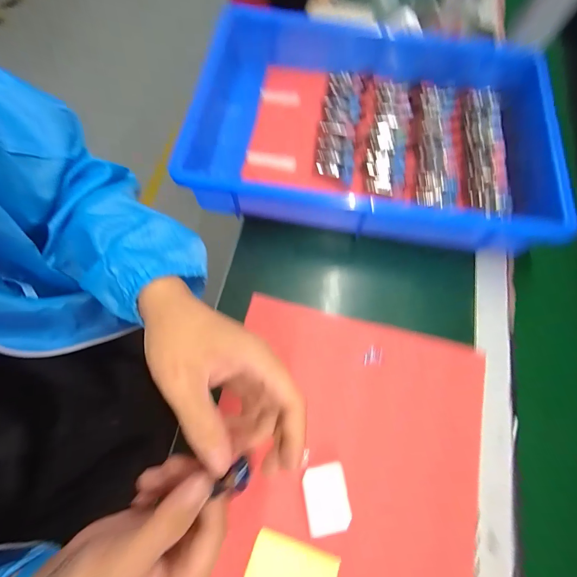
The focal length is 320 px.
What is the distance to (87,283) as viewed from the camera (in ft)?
0.880

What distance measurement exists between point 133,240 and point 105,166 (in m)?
0.105

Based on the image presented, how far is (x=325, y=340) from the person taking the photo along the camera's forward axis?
1.191 ft

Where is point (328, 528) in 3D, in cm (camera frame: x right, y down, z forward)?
(3.6, 21.2, 28.4)

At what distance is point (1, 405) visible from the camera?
247 millimetres

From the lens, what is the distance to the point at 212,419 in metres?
0.192

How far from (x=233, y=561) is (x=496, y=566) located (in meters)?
0.248

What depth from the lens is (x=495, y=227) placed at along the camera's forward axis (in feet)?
1.147

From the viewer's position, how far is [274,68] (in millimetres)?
475

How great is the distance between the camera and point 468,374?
0.339 meters

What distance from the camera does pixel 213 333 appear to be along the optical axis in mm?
217

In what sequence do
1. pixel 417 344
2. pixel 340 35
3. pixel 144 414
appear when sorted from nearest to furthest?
1. pixel 417 344
2. pixel 144 414
3. pixel 340 35

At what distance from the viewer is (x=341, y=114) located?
1.437ft

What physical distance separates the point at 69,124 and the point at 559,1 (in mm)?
557

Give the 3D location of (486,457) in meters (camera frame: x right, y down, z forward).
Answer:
(0.212, 0.180, 0.339)

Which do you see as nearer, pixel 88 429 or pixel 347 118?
pixel 88 429

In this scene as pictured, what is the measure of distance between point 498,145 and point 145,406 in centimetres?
57.7

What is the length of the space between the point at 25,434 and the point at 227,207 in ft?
0.957

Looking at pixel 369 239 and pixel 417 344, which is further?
pixel 369 239

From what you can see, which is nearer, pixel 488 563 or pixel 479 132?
pixel 488 563

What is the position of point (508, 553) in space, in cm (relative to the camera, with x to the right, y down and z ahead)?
(20.9, 25.2, 30.1)

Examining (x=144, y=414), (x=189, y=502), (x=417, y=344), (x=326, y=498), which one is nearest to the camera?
(x=189, y=502)

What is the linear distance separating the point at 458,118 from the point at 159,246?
436mm
